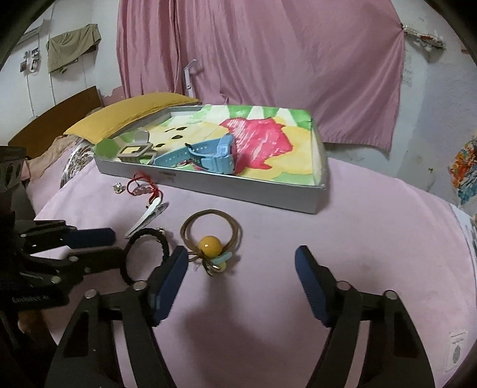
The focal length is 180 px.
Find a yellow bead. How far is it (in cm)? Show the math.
Location: (209, 244)
Opposite edges: (203, 237), (218, 255)
Size in pixels = sqrt((218 - 203)^2 + (255 - 237)^2) = 23 px
Real size: about 1.8 cm
Depth = focal length * real size / size in pixels = 180 * 1.8 / 23 = 14.1 cm
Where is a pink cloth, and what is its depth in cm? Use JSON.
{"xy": [242, 328], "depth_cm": 10.6}
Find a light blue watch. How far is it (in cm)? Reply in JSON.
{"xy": [216, 155], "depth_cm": 19.9}
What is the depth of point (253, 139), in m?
0.304
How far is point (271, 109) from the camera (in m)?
0.340
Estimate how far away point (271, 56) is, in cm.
90.4
